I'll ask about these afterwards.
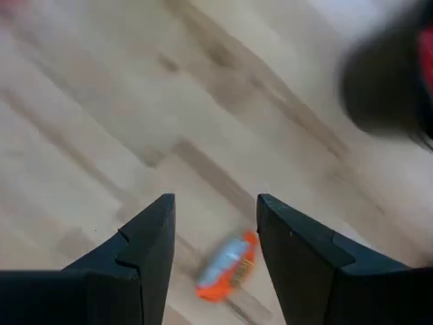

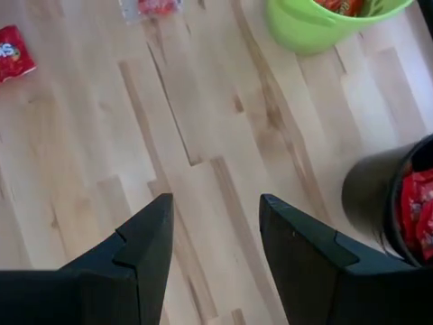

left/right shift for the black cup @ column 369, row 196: 16.6cm to the right.
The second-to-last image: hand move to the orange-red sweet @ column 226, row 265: 1.7cm to the right; 12.7cm down; 12.1cm forward.
